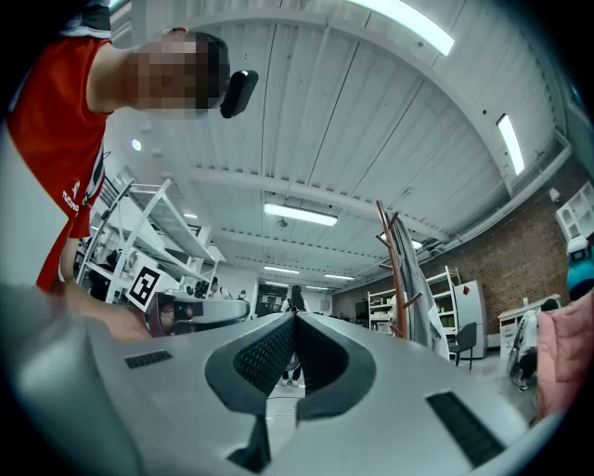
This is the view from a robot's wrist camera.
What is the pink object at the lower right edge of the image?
It appears to be a pink, padded garment, such as a jacket.
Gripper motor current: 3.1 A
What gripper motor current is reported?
3.1 A
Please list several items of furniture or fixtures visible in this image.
Shelving units, a coat rack, a chair, ceiling lights
The spot at (198,205) — depth?
Approximately 8.0 ft
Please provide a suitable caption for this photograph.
A fisheye view from a gripper shows a person in a red top standing in a workshop-like room.
